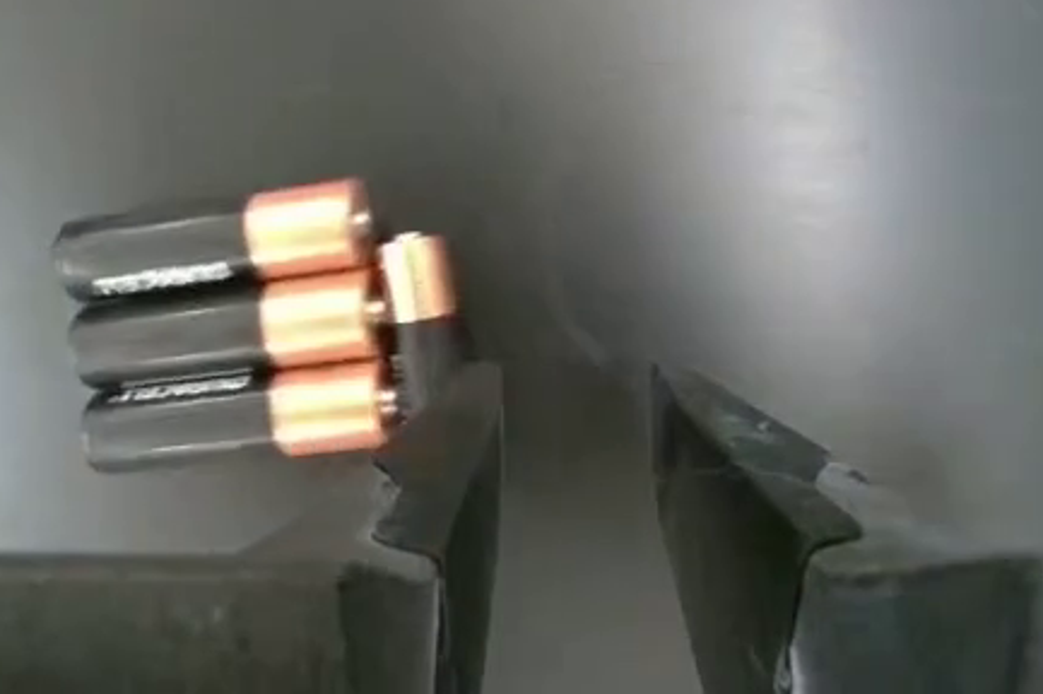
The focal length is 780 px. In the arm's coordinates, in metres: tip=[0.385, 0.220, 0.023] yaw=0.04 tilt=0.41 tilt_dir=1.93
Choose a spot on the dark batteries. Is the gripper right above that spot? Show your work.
Dark batteries: at (234, 328)
Spot straight below the gripper: (570, 382)
Offset right in the image ≈ -0.050 m
Offset up in the image ≈ 0.009 m
Image right, in the arm's axes = (cos(yaw), sin(yaw)) = (cos(0.04), sin(0.04)) = (0.999, 0.040)
Image up, in the arm's axes = (-sin(yaw), cos(yaw)) = (-0.040, 0.999)
Move = offset right · image right + offset up · image up = -0.050 · (0.999, 0.040) + 0.009 · (-0.040, 0.999) = (-0.050, 0.007) m
Goal = tip + move = (0.385, 0.220) + (-0.050, 0.007) = (0.335, 0.227) m
Distance to move = √((-0.050)² + 0.007²) = 0.050 m
Lined up (within 0.02 m)? 0.050 ≥ 0.02, so no
